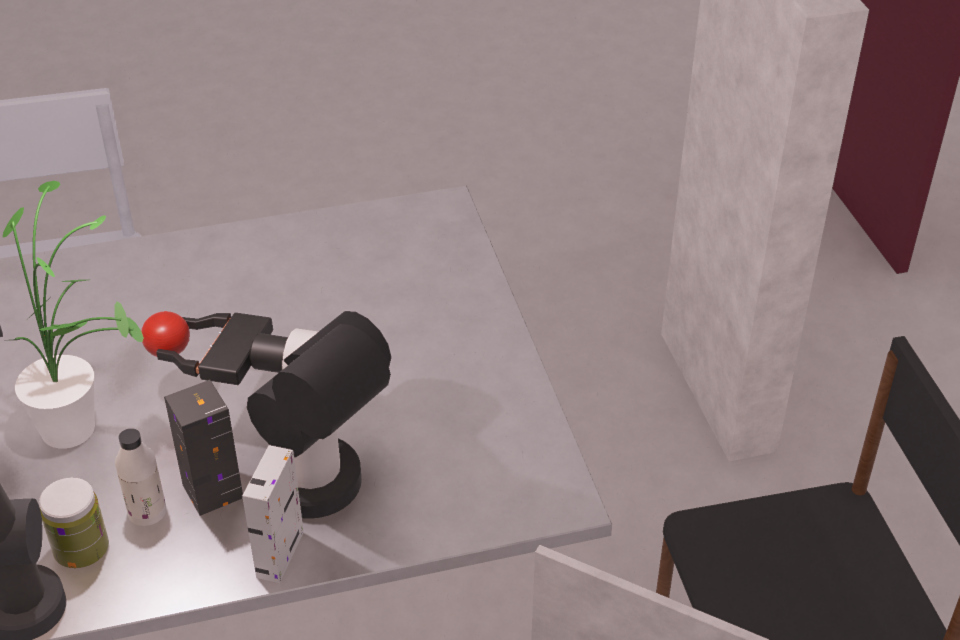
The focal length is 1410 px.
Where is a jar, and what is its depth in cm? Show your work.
Position in the image: (73, 523)
Edges: (61, 479), (85, 566)
Apparent span = √((85 - 61)² + (566 - 479)²) = 90 px
Actual span ≈ 12.8 cm
Depth = focal length · actual span / apparent span = 1410 · 12.8 / 90 = 200.5 cm
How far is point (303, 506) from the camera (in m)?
2.034
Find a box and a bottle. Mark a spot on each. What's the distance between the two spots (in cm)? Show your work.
Box: at (204, 446), depth ≈ 197.9 cm
Bottle: at (139, 479), depth ≈ 198.1 cm
Difference in the image plane ≈ 10.3 cm
Depth difference = 198.1 - 197.9 = 0.2 cm
Distance = √(difference in the image plane² + depth difference²) = √(10.3² + 0.2²) = 10.3 cm
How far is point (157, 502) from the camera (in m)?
2.030
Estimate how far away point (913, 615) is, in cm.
252.2
